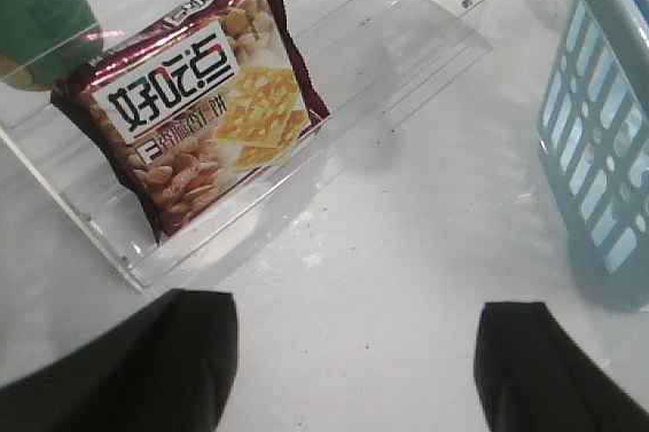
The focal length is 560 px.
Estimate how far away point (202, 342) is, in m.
0.10
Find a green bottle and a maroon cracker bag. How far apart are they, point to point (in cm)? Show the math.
Green bottle: at (45, 12), depth ≈ 28.6 cm
Maroon cracker bag: at (205, 101), depth ≈ 33.4 cm
Offset across the image ≈ 7.6 cm
Depth offset = 33.4 - 28.6 = 4.8 cm
Distance = √(offset across the image² + depth offset²) = √(7.6² + 4.8²) = 9.0 cm
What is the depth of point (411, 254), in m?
0.38
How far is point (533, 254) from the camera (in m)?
0.39
